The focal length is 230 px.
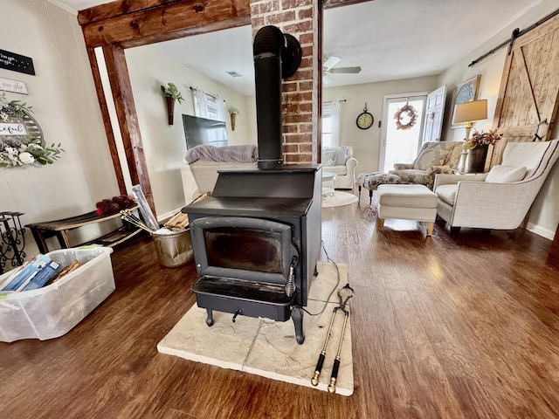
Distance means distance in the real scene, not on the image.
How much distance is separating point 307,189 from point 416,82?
18.3 feet

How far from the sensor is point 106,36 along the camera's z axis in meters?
2.17

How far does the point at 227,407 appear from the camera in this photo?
90 cm

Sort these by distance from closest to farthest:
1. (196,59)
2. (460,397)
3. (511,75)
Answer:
(460,397) < (511,75) < (196,59)

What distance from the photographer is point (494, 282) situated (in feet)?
5.24

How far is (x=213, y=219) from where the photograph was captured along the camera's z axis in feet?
3.52

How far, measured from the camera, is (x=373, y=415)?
0.85 m

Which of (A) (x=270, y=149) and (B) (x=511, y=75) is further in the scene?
(B) (x=511, y=75)

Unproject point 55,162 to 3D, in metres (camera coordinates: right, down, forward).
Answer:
(-2.01, -0.42, 2.06)

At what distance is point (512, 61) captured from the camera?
2.72m

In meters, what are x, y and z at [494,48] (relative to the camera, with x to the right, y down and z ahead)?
(2.86, -2.14, 3.05)

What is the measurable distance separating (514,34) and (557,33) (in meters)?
0.66

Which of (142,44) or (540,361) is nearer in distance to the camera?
(540,361)

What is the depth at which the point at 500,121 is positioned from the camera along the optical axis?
9.60 feet

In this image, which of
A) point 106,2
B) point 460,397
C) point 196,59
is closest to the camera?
point 460,397

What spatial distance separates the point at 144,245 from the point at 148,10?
2.17 meters

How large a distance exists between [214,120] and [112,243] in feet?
10.5

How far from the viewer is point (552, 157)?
203cm

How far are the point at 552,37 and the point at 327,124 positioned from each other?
3987 millimetres

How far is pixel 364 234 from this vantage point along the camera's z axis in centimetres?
252

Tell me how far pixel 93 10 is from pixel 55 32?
401 millimetres

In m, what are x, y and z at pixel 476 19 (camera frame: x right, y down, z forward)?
(2.32, -2.24, 2.71)

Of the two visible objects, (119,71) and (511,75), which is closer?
(119,71)
